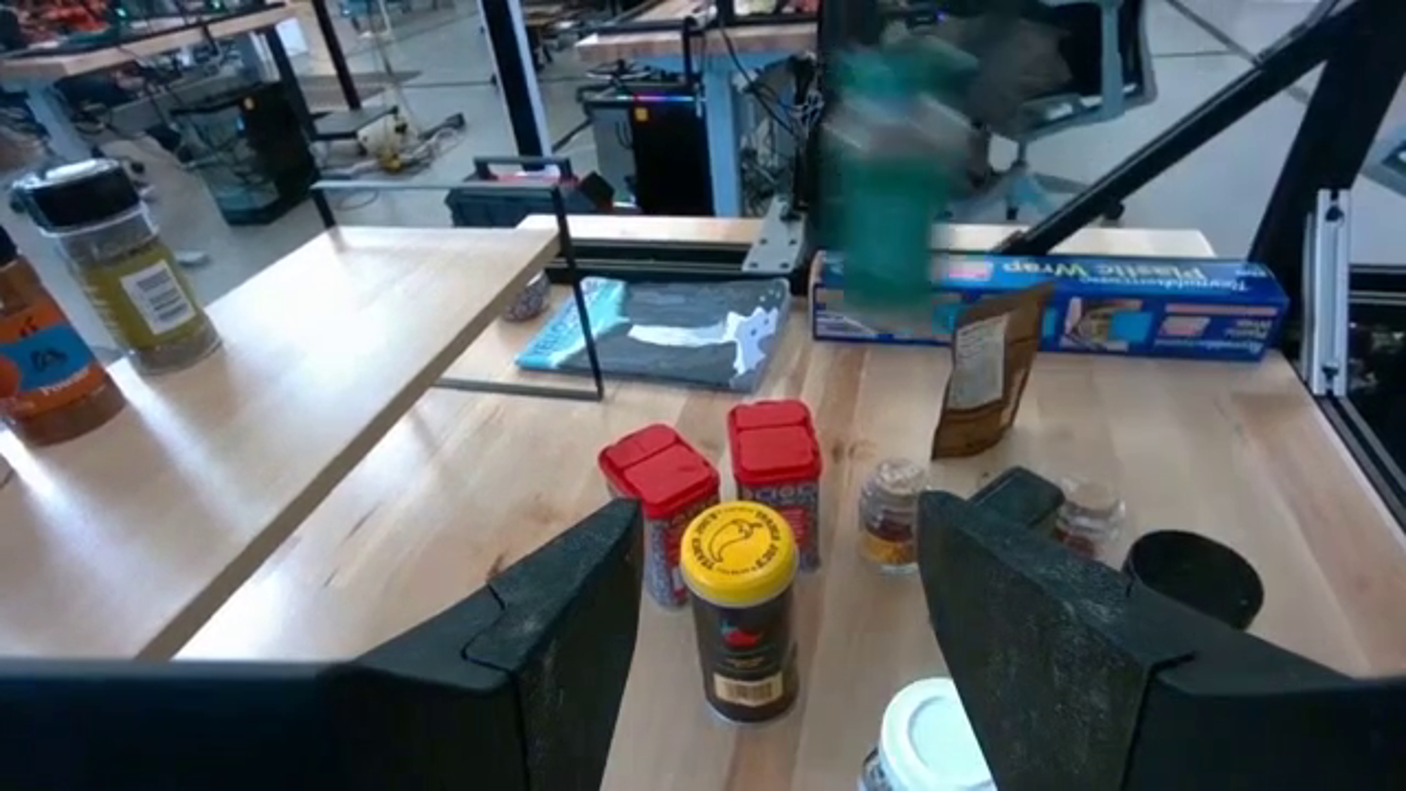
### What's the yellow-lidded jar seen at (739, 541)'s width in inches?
1.6 inches

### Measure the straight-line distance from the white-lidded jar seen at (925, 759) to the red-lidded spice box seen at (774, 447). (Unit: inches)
7.5 inches

